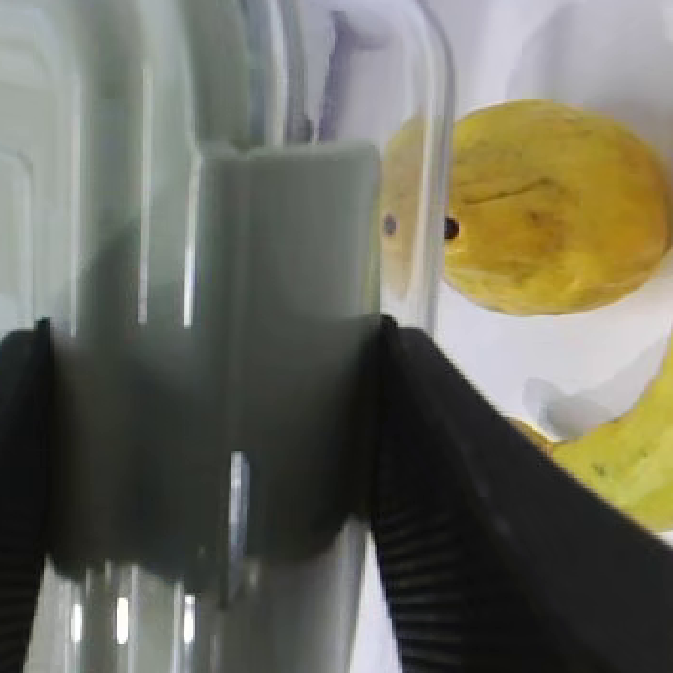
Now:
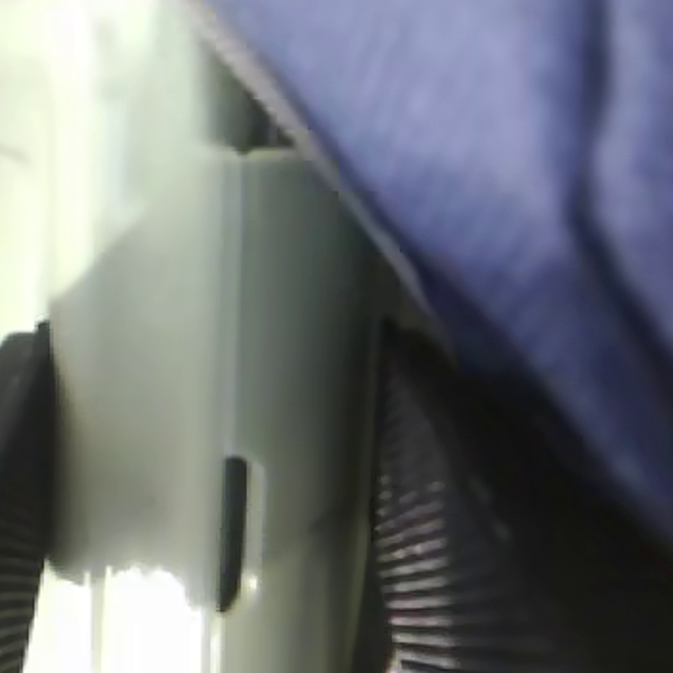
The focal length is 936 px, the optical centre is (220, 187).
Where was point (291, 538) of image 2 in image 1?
moved
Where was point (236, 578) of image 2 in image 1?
moved
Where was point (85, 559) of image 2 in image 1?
moved
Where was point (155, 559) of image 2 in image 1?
moved
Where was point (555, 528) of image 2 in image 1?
on the gripper
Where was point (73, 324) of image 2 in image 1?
moved
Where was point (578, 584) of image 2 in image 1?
on the gripper
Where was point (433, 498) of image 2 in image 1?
on the gripper
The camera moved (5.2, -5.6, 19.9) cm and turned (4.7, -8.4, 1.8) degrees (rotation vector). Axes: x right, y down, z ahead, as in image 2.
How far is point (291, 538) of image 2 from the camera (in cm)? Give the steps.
Same point in image 1: it moved, so can't triangulate
Depth ≈ 9.8 cm
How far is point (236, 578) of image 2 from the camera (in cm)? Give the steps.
Same point in image 1: it moved, so can't triangulate
Depth ≈ 9.7 cm
